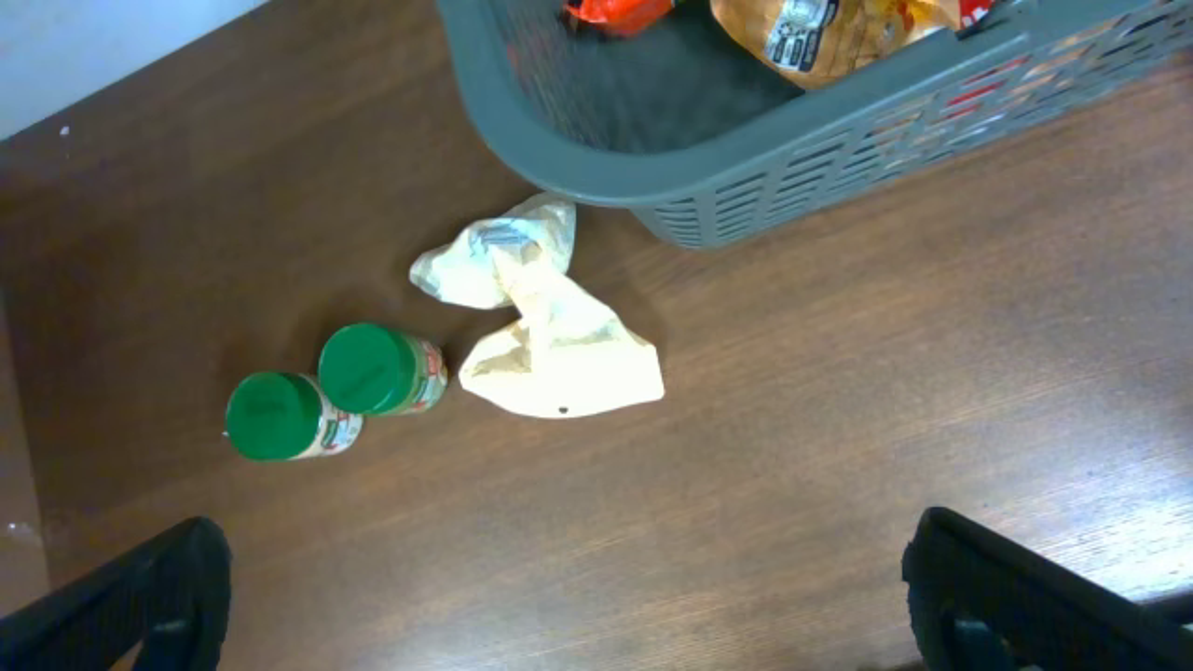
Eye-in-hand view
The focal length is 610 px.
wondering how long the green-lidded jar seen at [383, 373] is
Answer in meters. About 0.095m.
